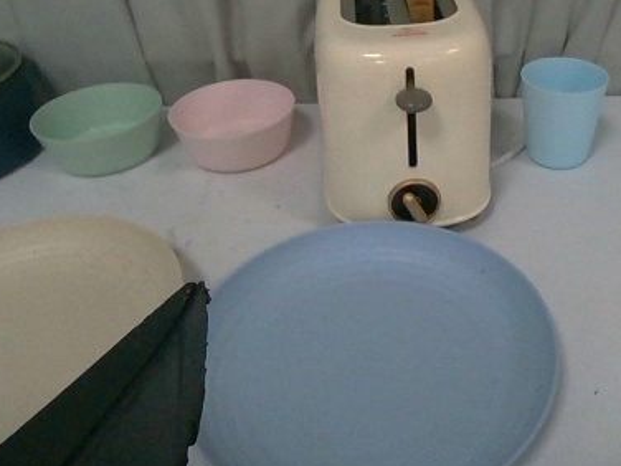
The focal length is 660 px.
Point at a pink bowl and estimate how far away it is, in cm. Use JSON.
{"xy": [225, 109], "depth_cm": 67.5}
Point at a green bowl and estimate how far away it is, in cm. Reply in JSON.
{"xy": [116, 139], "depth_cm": 59.2}
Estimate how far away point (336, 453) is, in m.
0.356
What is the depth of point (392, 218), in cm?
50.0
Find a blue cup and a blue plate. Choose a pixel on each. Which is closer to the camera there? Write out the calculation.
Blue cup: pixel (552, 129), depth ≈ 58.3 cm
Blue plate: pixel (383, 362), depth ≈ 40.9 cm
Depths: 40.9 < 58.3
Answer: blue plate
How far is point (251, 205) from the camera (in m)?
0.564
